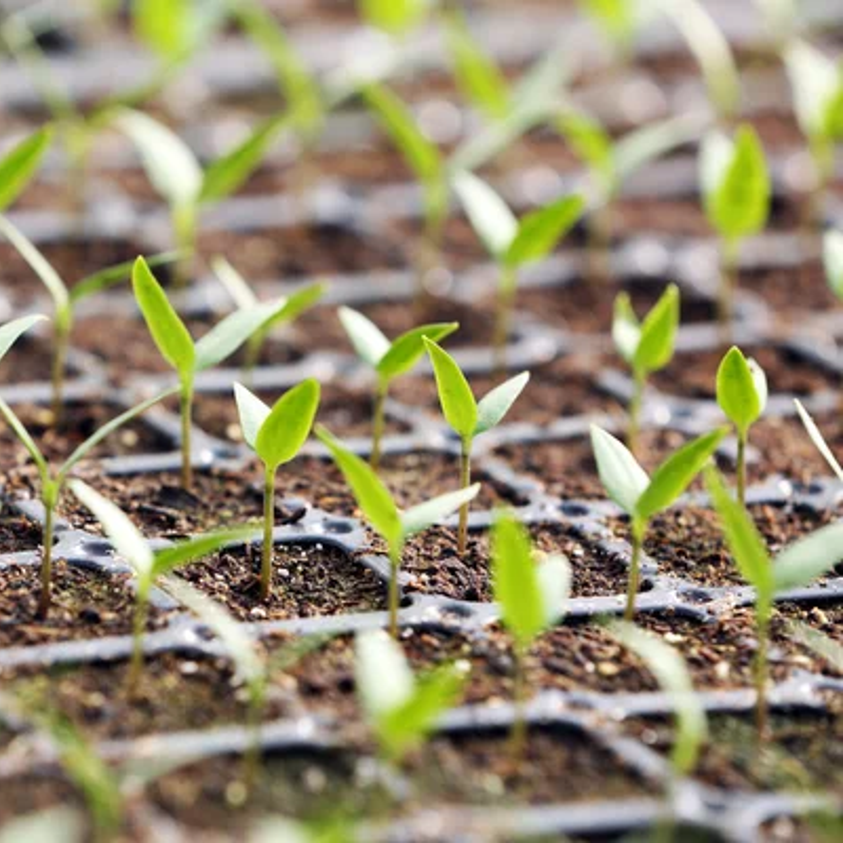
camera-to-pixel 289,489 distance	772 millimeters
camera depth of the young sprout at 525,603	618 millimeters
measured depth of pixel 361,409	838 millimeters
